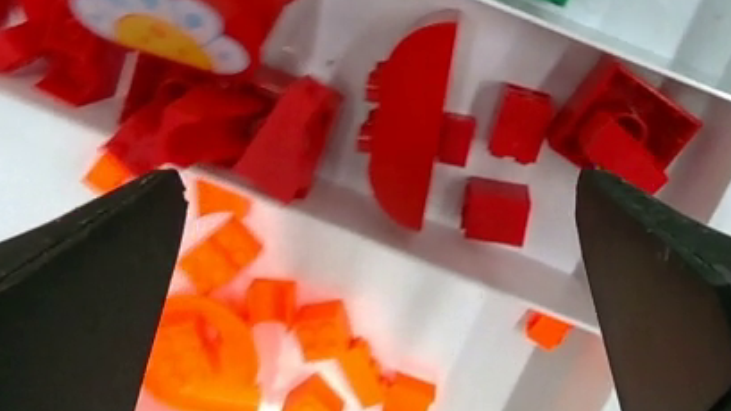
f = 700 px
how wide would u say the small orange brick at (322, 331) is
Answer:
1.9 cm
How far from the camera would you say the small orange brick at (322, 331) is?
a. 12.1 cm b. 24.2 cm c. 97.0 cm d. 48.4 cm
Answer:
b.
